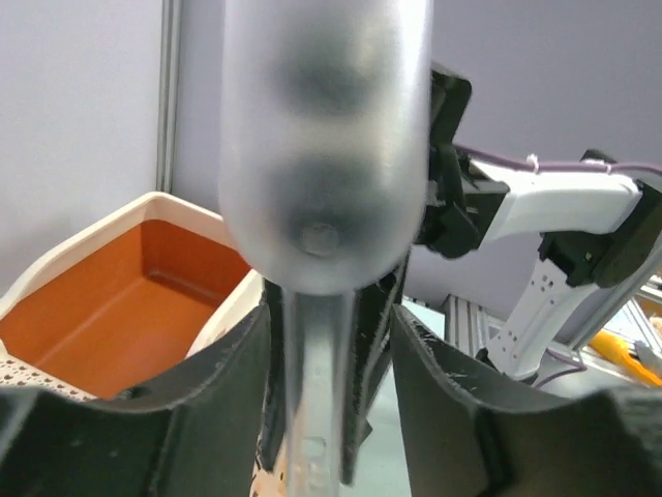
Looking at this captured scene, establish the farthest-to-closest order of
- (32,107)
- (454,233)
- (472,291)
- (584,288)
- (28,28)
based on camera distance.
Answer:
1. (472,291)
2. (32,107)
3. (28,28)
4. (584,288)
5. (454,233)

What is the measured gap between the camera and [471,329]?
87.4 cm

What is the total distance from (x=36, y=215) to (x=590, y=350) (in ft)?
3.763

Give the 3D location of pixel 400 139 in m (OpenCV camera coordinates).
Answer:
(0.020, -0.033, 0.120)

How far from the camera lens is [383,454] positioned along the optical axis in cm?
59.1

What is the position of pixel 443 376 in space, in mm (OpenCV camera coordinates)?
(22, 25, 81)

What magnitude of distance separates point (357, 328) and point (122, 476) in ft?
0.432

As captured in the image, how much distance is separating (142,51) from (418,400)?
2.801 feet

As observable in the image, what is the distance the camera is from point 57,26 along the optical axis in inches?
22.09

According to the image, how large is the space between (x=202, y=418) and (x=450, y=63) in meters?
0.753

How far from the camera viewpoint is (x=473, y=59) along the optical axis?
68.5cm

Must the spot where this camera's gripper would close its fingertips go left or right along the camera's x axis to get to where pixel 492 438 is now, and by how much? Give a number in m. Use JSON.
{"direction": "right", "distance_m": 0.022}

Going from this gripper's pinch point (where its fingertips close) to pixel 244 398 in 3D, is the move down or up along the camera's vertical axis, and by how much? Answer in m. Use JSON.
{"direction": "down", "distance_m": 0.019}

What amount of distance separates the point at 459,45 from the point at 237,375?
737 mm

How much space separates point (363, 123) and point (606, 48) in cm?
72.5

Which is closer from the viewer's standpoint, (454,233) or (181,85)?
(454,233)

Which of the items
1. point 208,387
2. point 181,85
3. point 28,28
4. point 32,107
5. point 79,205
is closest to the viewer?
point 208,387

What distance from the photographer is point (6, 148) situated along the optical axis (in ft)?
1.809

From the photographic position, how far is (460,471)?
0.215 ft

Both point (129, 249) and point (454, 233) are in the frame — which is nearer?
point (454, 233)

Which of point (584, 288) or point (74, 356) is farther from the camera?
point (74, 356)

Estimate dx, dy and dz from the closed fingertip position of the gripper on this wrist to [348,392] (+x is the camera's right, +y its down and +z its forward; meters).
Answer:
(0.008, 0.043, 0.024)

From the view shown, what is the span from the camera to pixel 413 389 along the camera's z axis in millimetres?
102

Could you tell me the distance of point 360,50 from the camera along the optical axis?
0.110 meters

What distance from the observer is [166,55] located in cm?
80.1

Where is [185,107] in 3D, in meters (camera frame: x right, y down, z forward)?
(-0.325, -0.315, 0.876)

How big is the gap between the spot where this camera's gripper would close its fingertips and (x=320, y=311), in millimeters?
6
